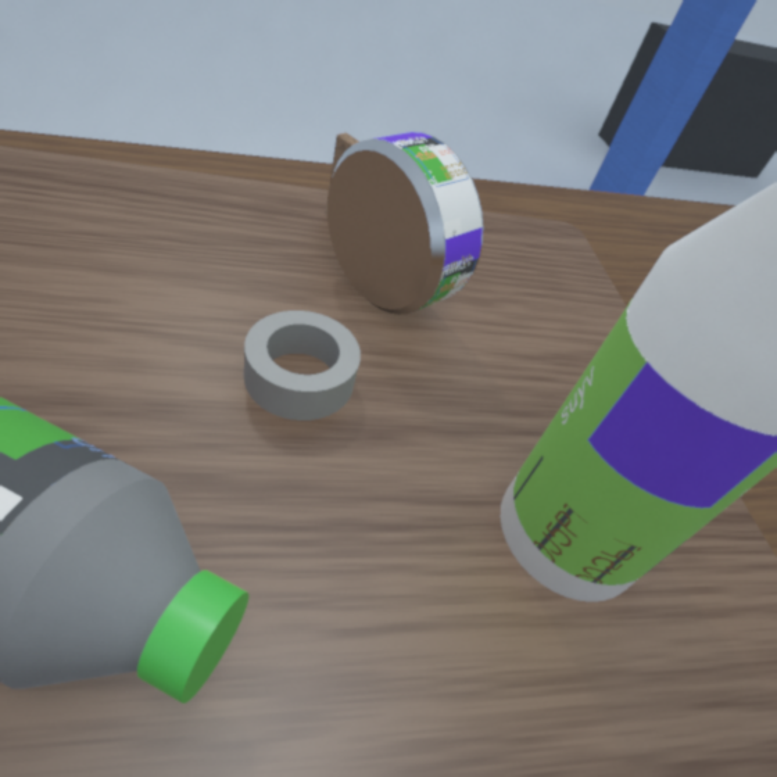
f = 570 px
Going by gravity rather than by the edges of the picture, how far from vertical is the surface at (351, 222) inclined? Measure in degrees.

0 deg

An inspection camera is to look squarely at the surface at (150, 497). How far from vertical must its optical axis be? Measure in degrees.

54 deg

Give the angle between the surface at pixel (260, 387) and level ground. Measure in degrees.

90 deg

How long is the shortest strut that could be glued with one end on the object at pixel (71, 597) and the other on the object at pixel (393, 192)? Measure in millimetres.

148 mm

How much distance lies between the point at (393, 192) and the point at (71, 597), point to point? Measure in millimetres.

202 mm

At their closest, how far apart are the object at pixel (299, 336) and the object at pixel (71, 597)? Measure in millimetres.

69 mm

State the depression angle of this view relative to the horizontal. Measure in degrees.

46 deg

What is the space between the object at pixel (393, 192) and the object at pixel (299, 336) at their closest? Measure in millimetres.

36 mm

